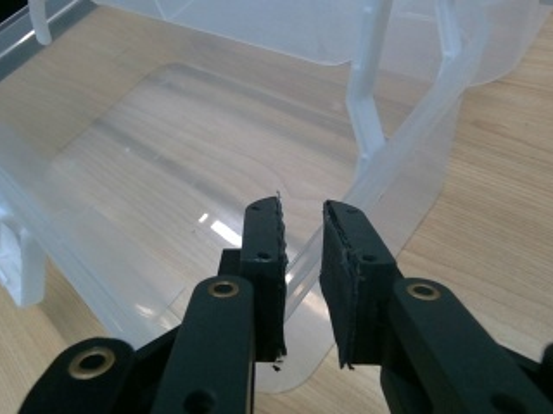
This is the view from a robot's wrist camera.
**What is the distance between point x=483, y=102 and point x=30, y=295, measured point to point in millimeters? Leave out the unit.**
293

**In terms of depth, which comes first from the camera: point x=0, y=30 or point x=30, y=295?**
point x=30, y=295

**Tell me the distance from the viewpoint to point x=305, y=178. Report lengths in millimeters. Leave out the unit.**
255

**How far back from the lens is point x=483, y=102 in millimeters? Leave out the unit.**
253

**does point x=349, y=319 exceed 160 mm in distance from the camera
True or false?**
False.

